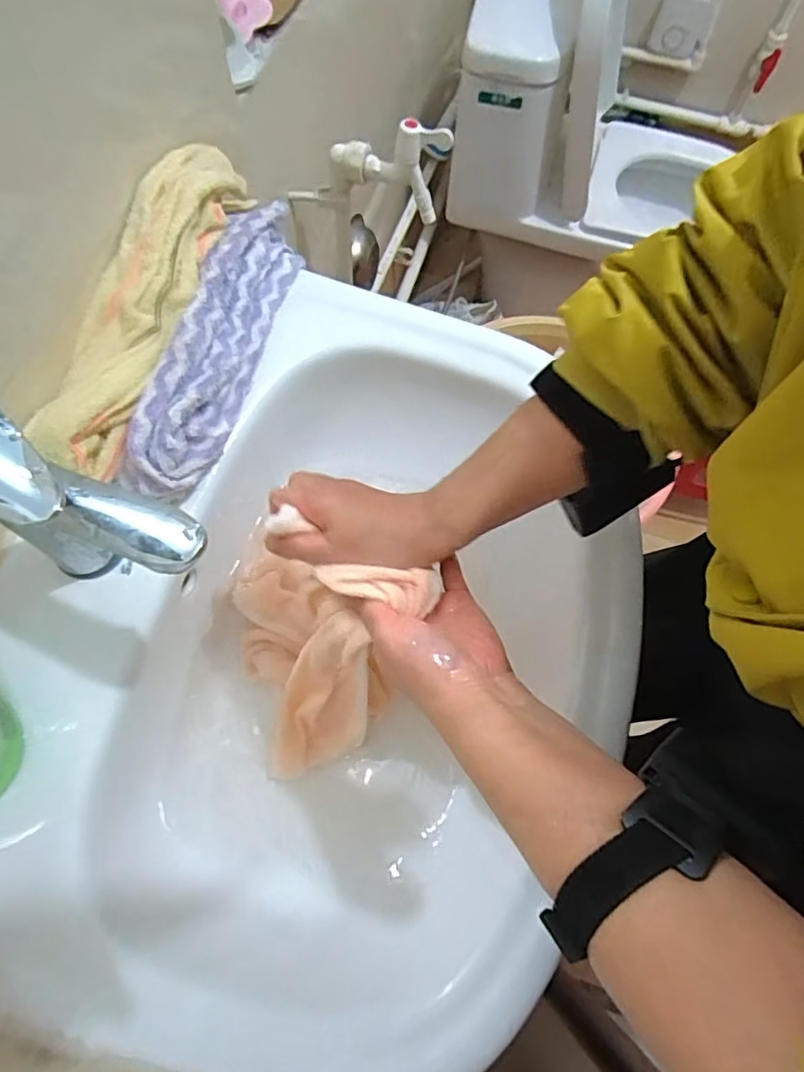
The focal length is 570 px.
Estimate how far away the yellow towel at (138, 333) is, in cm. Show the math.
Opposite edges: (216, 149), (59, 465)
Physical size ≈ 26.1 cm
Apparent size = sqrt((216 - 59)^2 + (465 - 149)^2) = 353 px
Distance = focal length * physical size / apparent size = 570 * 26.1 / 353 = 42.1 cm
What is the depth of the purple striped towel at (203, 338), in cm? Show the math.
Opposite edges: (281, 201), (145, 494)
Physical size ≈ 24.9 cm
Apparent size = sqrt((281 - 145)^2 + (494 - 201)^2) = 323 px
Distance = focal length * physical size / apparent size = 570 * 24.9 / 323 = 43.9 cm
